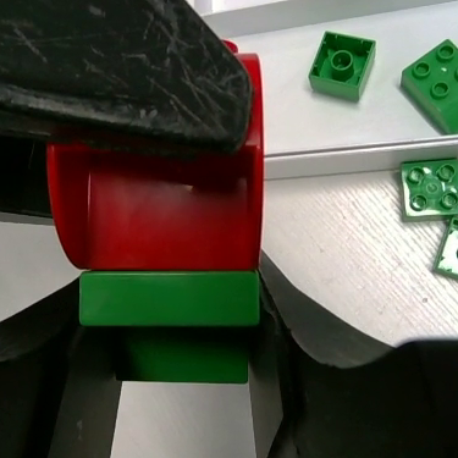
Drag the long green brick at column 115, row 298 horizontally toward the nearest side edge of the frame. Which of its sides is at the back, left or right?
a) left b) right
Answer:
b) right
If the robot grabbed at the view's centre and missed the green lego at column 443, row 82, which way should the next attempt move, left or right?
a) left b) right
Answer:
b) right
If the two objects switched spots, which would shift left in the camera's view, the long green brick at column 115, row 298 or the green lego at column 443, row 82?
a) the green lego b) the long green brick
Answer:
a) the green lego
Reading the photo row by row from the bottom, which of the green lego at column 443, row 82 or the long green brick at column 115, row 298 would you reach first?
a) the long green brick b) the green lego
Answer:
a) the long green brick
